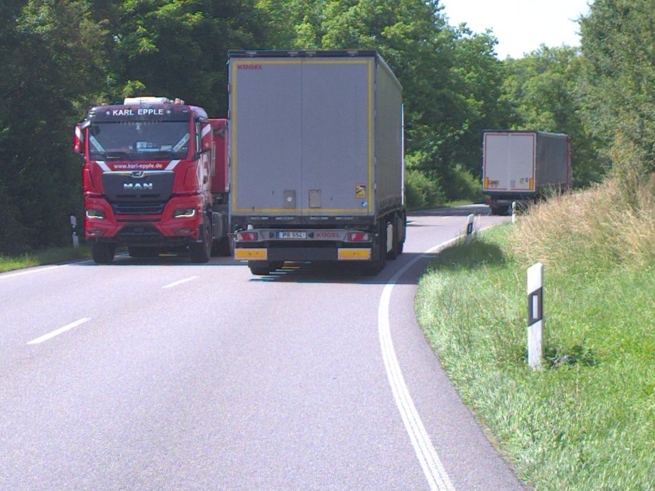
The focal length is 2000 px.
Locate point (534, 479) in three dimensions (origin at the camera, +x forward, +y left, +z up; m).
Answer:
(10.95, -1.12, -1.27)

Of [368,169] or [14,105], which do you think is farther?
[14,105]

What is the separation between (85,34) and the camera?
51.1 m

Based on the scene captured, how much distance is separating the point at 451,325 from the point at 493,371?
6169mm

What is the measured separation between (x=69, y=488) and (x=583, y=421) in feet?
11.1

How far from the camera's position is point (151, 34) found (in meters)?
67.5

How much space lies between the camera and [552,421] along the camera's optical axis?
12461 mm

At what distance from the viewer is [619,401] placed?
12877 millimetres

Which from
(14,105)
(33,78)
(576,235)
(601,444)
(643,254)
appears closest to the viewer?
(601,444)

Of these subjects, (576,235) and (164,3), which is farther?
(164,3)

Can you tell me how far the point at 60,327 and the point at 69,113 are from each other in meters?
29.4

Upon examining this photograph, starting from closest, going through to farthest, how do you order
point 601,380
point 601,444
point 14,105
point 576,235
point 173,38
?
point 601,444 → point 601,380 → point 576,235 → point 14,105 → point 173,38

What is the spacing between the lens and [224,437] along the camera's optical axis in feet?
41.4

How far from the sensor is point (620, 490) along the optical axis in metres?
9.36

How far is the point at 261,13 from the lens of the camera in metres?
73.1

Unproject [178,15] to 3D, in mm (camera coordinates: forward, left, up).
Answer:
(67685, 5087, 7770)

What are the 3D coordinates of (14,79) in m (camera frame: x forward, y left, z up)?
(46.59, 7.34, 3.88)

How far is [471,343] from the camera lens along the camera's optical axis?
60.4 ft

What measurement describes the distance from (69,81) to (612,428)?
4189 centimetres

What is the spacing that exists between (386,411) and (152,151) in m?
29.2

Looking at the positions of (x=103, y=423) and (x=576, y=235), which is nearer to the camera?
(x=103, y=423)

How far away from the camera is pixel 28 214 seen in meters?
47.2

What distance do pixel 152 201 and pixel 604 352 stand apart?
28.0 meters
